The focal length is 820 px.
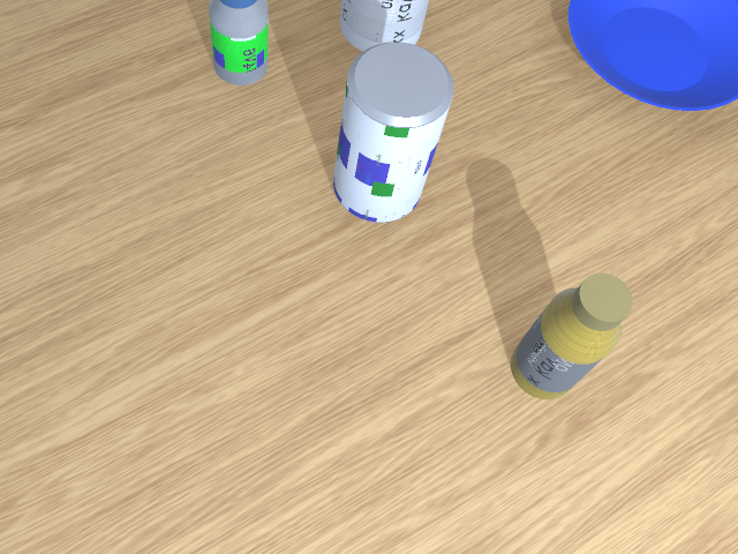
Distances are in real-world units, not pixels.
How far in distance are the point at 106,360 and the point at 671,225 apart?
42.0 centimetres

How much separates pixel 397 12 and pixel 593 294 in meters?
0.287

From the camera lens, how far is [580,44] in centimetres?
66.3

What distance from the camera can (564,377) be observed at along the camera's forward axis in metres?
0.510

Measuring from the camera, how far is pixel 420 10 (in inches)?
25.00

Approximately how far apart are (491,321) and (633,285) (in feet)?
0.365

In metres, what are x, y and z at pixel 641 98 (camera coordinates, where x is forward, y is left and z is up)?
(0.643, -0.212, 0.138)

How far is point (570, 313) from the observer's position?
0.470m

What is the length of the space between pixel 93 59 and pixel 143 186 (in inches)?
4.91

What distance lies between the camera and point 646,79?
68.0cm

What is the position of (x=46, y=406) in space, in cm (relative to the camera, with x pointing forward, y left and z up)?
(50.7, 20.3, -8.2)

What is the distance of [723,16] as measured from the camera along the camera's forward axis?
0.704m

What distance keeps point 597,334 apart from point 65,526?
0.330 m

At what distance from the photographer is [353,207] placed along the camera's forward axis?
0.582 metres

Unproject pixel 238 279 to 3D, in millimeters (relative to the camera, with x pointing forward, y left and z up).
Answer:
(561, 91, -2)

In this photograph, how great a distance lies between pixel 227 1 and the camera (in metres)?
0.567

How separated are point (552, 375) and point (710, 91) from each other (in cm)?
30.9

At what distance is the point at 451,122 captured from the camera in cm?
64.2
